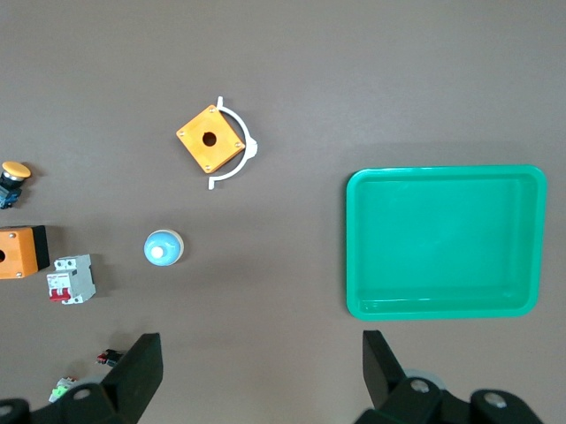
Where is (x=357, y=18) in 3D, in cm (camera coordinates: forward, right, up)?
(54.7, 11.7, 31.4)

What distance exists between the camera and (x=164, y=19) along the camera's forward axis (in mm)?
548

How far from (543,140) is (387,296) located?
37.5 centimetres

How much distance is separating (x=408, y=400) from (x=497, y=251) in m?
0.61

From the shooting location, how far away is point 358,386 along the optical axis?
637 mm

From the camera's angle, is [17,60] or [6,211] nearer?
[17,60]

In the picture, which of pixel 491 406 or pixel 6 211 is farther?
pixel 6 211

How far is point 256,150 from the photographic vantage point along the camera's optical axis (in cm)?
56.7

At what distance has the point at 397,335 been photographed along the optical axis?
0.62 metres

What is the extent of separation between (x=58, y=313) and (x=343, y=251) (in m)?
0.53

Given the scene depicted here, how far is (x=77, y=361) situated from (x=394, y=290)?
601 mm

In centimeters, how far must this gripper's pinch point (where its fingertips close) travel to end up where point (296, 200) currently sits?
43.4

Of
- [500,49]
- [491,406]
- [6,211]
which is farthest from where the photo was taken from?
[6,211]

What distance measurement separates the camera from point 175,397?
64.2 centimetres

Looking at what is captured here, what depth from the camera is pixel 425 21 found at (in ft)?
1.80

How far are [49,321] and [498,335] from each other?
32.47 inches

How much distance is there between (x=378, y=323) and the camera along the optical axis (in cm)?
61.9

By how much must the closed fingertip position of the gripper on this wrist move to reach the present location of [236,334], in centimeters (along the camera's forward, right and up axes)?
(46.0, -7.8, -16.1)

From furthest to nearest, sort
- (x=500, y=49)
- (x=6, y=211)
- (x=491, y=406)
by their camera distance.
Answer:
(x=6, y=211), (x=500, y=49), (x=491, y=406)

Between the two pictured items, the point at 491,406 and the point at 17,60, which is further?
the point at 17,60

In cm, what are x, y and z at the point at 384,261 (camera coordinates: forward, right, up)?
(60.3, 17.5, -8.6)

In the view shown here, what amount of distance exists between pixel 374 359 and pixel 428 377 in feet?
2.00

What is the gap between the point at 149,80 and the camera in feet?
1.84

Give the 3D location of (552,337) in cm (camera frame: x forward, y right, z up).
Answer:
(62.3, 49.1, -22.9)

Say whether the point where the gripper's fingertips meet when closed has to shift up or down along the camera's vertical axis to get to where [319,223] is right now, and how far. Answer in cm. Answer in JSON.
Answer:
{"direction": "up", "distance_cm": 4.1}

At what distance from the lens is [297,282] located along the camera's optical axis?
610 mm

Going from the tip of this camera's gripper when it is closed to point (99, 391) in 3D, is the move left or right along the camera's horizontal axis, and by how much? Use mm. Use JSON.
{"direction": "left", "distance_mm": 47}
